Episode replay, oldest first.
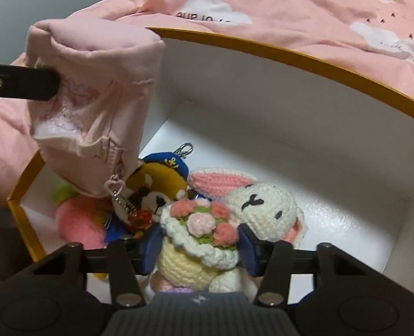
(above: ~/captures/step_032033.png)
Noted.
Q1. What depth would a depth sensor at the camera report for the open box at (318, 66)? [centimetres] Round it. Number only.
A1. 13

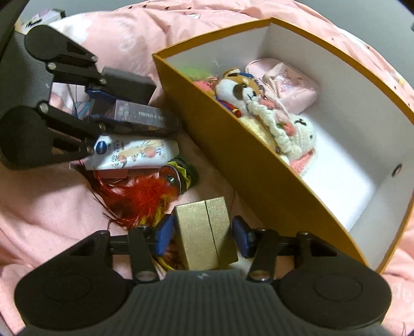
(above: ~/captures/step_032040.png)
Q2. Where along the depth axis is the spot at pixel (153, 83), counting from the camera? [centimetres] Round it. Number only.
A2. 23

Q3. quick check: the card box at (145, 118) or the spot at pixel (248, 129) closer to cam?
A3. spot at pixel (248, 129)

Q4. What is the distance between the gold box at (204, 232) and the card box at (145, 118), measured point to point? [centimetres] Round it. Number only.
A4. 14

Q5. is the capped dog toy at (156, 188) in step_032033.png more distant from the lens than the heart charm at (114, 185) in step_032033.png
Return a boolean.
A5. true

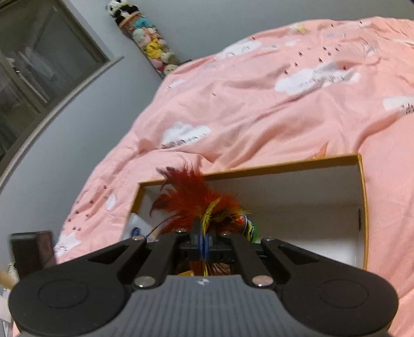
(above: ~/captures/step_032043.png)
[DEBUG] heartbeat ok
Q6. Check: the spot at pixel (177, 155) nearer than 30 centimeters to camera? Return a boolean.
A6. false

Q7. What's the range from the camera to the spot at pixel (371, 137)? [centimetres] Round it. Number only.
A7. 22

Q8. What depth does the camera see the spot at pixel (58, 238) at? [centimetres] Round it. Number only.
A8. 108

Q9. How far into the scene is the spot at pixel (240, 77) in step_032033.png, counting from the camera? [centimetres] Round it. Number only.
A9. 20

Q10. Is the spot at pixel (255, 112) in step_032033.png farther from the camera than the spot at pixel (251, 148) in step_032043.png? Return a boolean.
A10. false

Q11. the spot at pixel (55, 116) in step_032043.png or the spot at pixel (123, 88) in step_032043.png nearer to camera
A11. spot at pixel (55, 116) in step_032043.png

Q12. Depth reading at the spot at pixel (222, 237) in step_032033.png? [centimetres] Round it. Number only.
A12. 12

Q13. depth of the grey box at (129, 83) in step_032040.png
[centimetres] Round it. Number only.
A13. 21

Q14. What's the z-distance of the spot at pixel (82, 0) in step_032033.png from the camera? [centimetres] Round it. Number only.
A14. 105

